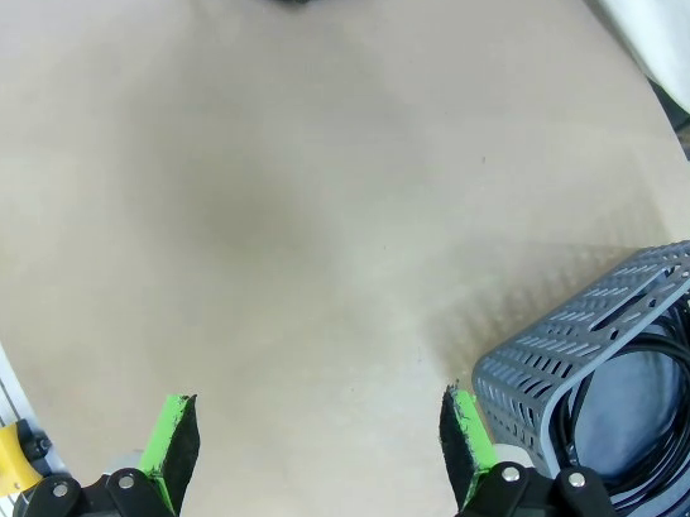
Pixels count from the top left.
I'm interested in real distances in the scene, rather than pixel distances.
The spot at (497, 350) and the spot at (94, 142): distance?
33 centimeters
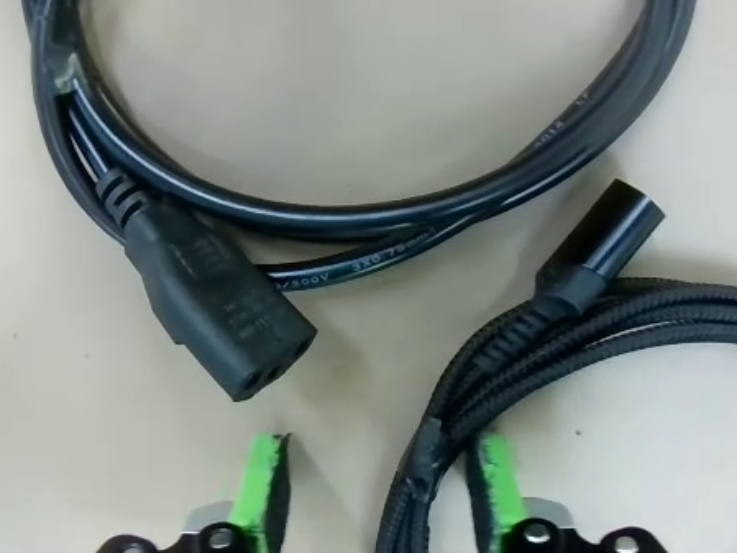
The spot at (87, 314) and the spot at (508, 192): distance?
12 centimeters
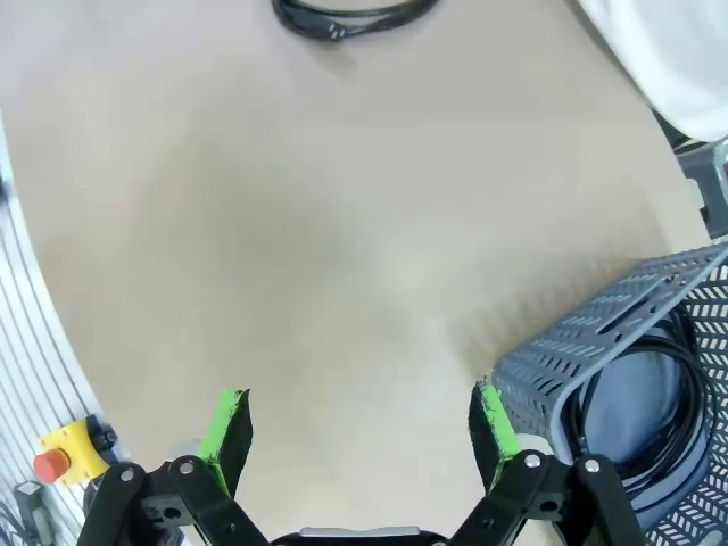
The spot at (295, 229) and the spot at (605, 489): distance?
27 centimeters
